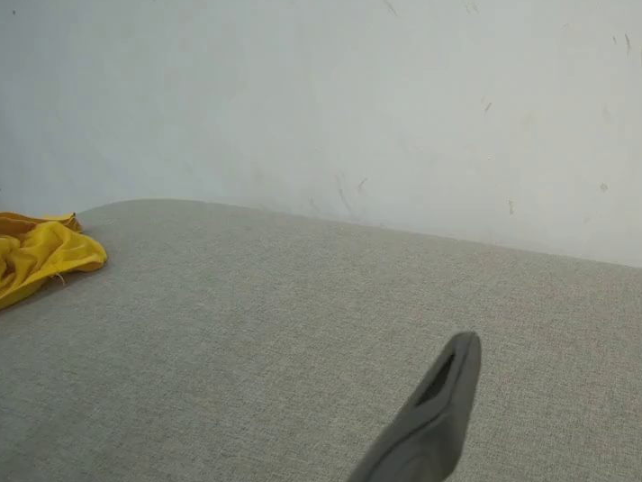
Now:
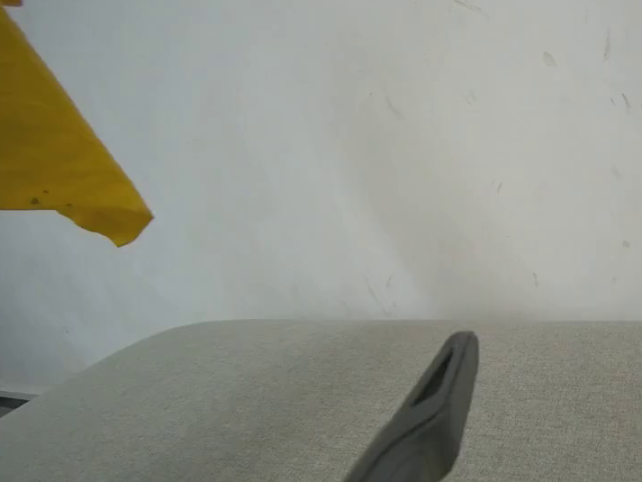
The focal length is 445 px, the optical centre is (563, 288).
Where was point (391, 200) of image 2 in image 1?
[373, 101]
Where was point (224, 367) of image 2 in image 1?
[191, 247]
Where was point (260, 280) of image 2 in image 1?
[222, 163]
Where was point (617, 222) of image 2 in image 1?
[598, 163]
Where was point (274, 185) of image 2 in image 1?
[247, 63]
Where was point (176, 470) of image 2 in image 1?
[151, 340]
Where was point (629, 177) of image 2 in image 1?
[618, 121]
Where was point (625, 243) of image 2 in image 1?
[602, 185]
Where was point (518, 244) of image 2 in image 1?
[498, 169]
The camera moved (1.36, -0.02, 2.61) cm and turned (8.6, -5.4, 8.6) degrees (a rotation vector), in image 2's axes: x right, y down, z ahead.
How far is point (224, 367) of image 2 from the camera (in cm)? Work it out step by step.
In image 1: (191, 247)
Lens distortion: too large to triangulate
Estimated depth ≈ 43.7 cm
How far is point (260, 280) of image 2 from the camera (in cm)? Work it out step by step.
In image 1: (222, 163)
Lens distortion: too large to triangulate
Estimated depth ≈ 71.5 cm
